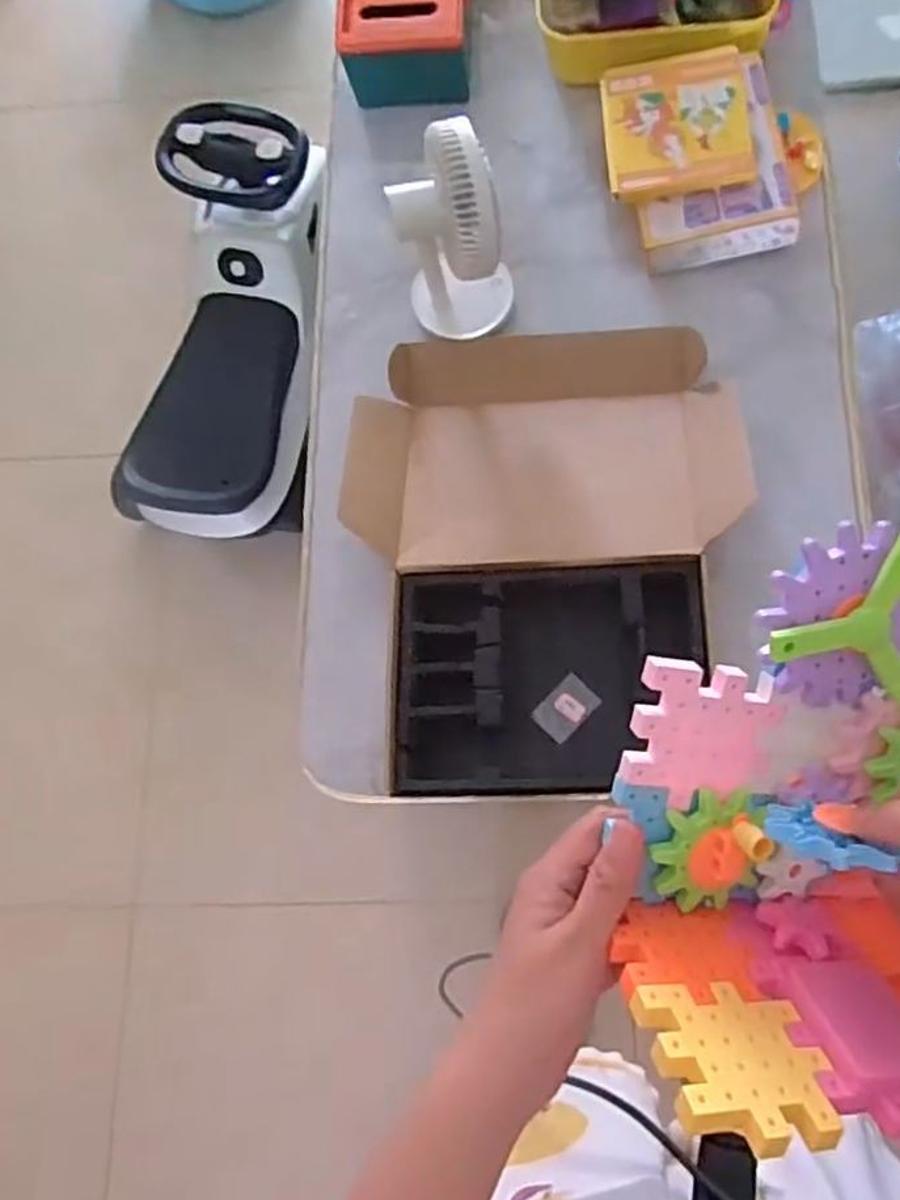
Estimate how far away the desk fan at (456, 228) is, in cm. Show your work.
Edge pixels: (431, 122), (481, 338)
Actual span ~ 26.5 cm
Apparent span = sqrt((481 - 431)**2 + (338 - 122)**2) = 222 px
Focal length ~ 820 px
Distance = focal length * actual span / apparent span = 820 * 26.5 / 222 = 97.9 cm
